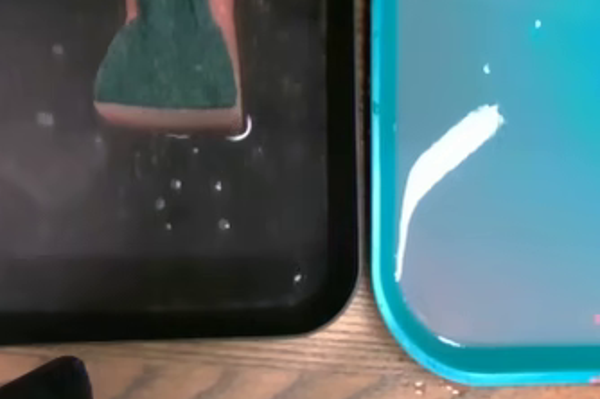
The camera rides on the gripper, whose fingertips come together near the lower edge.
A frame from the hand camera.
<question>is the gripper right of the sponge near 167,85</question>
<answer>yes</answer>
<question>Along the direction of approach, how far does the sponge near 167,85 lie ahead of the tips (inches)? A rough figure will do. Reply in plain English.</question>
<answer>Measured along the approach axis, the fingertips are short of the sponge near 167,85 by 5in.</answer>
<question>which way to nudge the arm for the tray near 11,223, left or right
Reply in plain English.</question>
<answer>The lateral correction needed for the tray near 11,223 is to the left.</answer>
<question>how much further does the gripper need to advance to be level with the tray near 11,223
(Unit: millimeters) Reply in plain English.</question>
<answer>Measured along the approach axis, the fingertips are short of the tray near 11,223 by 122mm.</answer>
